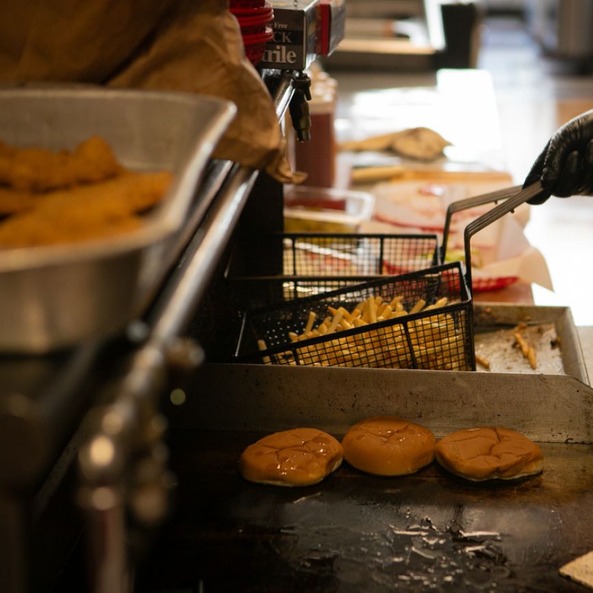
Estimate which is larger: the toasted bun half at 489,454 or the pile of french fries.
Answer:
the pile of french fries
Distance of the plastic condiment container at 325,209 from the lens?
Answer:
around 6.0 feet
